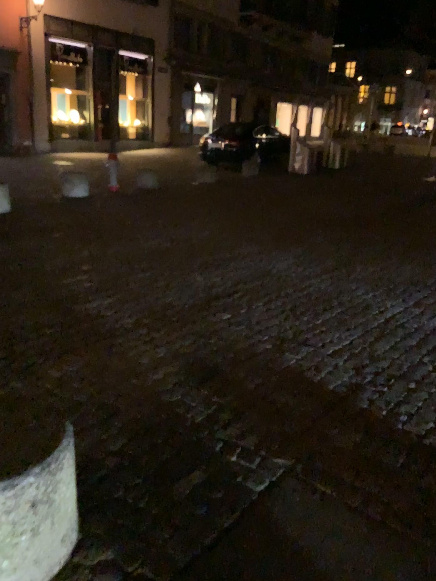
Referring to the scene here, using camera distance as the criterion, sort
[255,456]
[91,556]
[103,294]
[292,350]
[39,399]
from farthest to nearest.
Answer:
1. [103,294]
2. [292,350]
3. [255,456]
4. [39,399]
5. [91,556]

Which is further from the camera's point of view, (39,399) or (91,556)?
(39,399)

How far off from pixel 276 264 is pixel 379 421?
2.64 metres

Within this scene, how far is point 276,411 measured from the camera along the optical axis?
247 cm

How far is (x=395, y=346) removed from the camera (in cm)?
325

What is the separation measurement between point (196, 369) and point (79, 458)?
0.94 metres

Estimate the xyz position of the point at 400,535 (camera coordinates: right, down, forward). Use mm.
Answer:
(637, 855, 1769)

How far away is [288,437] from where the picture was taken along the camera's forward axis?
2.28 metres

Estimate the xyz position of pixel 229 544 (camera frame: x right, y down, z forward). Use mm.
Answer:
(39, 854, 1703)

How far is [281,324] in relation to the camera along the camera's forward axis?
11.5 ft

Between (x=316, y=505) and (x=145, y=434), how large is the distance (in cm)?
79

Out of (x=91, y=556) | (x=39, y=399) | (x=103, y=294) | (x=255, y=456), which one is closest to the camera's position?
(x=91, y=556)

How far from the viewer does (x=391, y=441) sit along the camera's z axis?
2.28 m

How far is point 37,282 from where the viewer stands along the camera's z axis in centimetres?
414

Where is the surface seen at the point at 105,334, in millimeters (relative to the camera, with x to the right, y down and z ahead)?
(-724, 282, 3242)

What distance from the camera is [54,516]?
5.01ft

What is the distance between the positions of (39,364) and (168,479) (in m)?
1.17

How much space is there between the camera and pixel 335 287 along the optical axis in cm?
431

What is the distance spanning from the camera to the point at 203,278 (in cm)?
441

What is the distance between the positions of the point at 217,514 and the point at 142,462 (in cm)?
40

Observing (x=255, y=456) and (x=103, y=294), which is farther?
(x=103, y=294)

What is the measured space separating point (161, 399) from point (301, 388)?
751 millimetres
